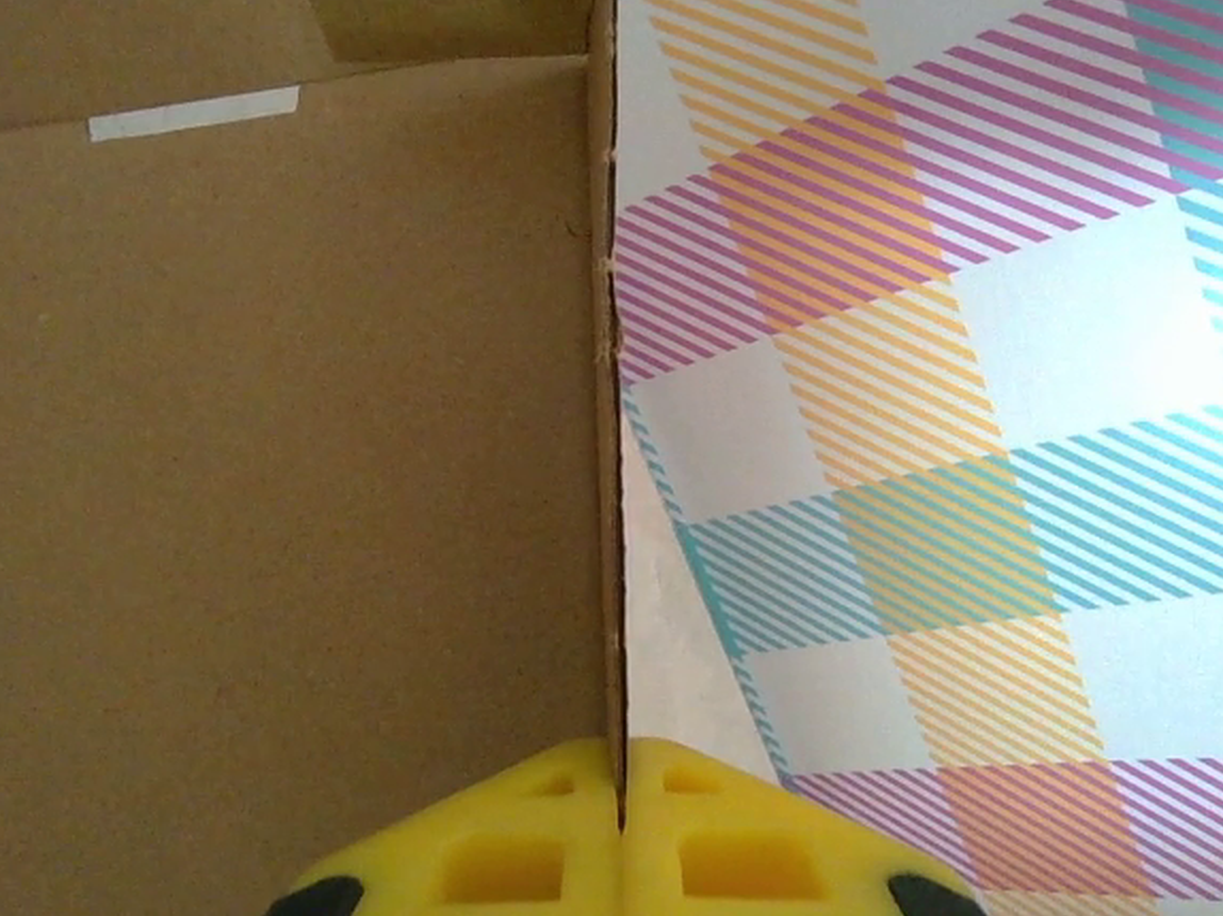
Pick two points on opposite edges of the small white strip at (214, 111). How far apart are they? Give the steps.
True size ≈ 3.7 cm
Edges: (90, 131), (297, 99)
Size in pixels = √((297 - 90)² + (131 - 99)²) = 209 px
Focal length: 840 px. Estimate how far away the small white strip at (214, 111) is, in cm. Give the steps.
Distance = focal length · true size / size in pixels = 840 · 3.7 / 209 = 14.9 cm
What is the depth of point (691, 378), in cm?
45.0
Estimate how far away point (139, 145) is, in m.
0.14
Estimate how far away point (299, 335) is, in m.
0.13
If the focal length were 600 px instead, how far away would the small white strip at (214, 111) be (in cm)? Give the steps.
Distance = focal length · true size / size in pixels = 600 · 3.7 / 209 = 10.6 cm
